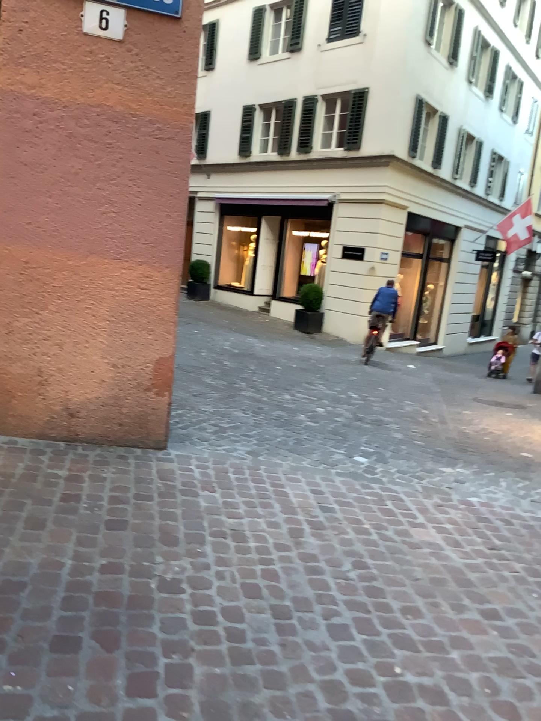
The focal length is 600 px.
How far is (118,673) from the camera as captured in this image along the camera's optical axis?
1.70m

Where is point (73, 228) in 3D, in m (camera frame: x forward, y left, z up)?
(3.18, 1.04, 0.66)

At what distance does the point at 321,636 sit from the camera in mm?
2021

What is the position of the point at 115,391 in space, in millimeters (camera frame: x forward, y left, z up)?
(3404, 875, -221)

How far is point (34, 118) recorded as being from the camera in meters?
3.02

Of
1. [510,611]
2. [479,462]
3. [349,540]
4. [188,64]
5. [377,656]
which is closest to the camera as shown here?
[377,656]

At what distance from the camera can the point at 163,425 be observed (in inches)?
141

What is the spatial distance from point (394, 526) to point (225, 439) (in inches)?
53.6

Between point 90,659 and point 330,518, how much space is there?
1481mm

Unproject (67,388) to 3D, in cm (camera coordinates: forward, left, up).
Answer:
(332, 112, -20)

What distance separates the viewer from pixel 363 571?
250 centimetres

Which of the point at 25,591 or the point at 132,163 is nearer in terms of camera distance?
the point at 25,591

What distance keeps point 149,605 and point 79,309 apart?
1.77m

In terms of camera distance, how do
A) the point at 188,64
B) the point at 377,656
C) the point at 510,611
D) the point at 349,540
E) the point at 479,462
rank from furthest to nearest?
the point at 479,462
the point at 188,64
the point at 349,540
the point at 510,611
the point at 377,656

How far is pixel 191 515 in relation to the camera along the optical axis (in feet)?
8.95

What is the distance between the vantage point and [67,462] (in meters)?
3.07

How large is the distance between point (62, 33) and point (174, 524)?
8.01ft

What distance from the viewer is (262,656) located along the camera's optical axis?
6.15 ft

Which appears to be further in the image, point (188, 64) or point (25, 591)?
point (188, 64)

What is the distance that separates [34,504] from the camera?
2.57 meters

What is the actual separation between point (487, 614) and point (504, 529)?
0.92 m

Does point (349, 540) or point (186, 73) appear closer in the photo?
point (349, 540)

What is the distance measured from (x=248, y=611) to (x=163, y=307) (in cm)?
181
